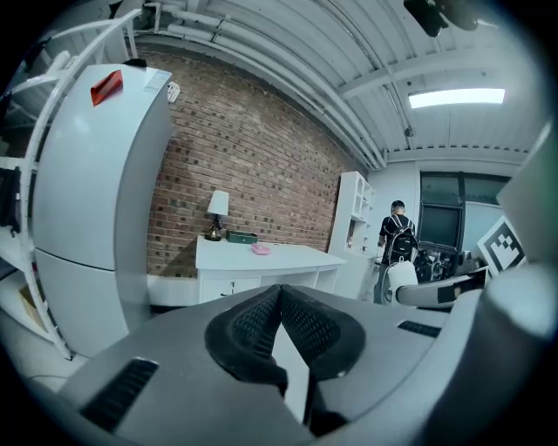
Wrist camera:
depth of the surface at (241, 148): 1172mm
the surface at (161, 201) depth from viewpoint: 832mm
shallower of the surface at (347, 282) and the surface at (250, 107): The surface at (250, 107)
the surface at (286, 227) z distance from camera: 1621mm
sensor-to-surface at (341, 117) distance: 1582mm
measured distance the surface at (161, 201) to the surface at (184, 174): 287mm
Distance (the surface at (286, 227), the surface at (341, 117)): 1853mm
